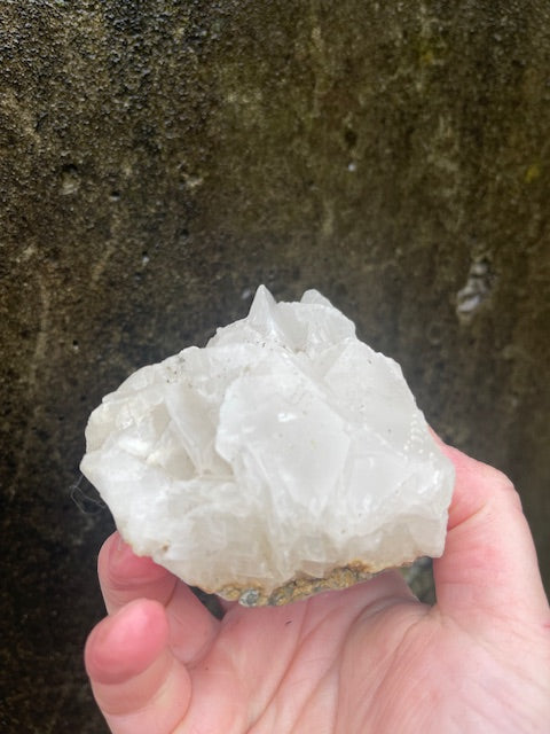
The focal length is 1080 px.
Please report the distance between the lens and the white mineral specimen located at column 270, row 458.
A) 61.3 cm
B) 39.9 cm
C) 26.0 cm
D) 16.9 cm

C)

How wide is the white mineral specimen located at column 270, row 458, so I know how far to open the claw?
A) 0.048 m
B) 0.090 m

B)

